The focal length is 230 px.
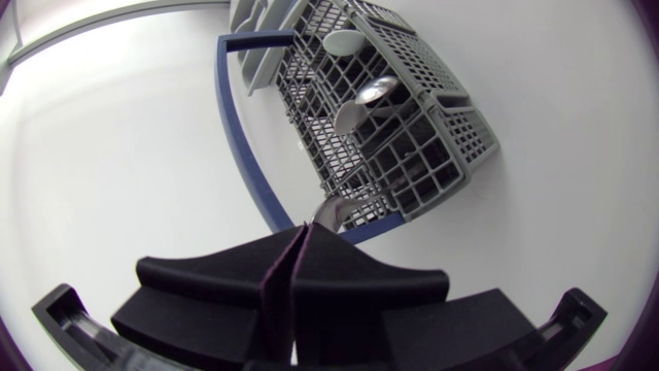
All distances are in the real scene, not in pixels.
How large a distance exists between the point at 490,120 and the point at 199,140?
0.778 metres

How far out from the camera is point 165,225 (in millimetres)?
550

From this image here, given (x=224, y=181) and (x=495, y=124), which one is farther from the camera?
(x=224, y=181)

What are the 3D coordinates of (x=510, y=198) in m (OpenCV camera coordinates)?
(0.201, 0.032, 0.185)

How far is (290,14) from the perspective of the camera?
35.3cm

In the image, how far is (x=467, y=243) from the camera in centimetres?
23.7

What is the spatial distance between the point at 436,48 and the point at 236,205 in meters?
0.648

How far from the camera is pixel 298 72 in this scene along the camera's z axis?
0.244 m

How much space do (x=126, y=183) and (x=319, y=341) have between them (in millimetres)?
768

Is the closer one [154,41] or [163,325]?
[163,325]

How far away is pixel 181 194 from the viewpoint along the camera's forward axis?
610 mm

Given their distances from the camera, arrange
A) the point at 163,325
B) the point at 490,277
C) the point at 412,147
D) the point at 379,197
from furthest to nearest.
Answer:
the point at 490,277 → the point at 379,197 → the point at 412,147 → the point at 163,325

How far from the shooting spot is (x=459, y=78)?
206 mm

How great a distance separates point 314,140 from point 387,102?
0.365 ft

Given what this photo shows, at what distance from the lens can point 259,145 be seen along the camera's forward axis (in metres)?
0.731

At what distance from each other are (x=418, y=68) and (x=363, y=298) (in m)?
0.171

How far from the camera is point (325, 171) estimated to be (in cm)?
24.8

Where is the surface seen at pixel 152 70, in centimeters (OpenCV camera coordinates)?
(-69.4, -40.5, 72.6)

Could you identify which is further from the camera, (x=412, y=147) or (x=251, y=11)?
(x=251, y=11)

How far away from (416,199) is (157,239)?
2.184ft

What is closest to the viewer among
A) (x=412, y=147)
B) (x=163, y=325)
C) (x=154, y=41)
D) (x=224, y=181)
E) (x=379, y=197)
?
(x=163, y=325)

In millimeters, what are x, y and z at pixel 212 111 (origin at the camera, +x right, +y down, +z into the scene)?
(-393, -206, 775)

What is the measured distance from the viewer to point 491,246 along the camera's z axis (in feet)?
0.685
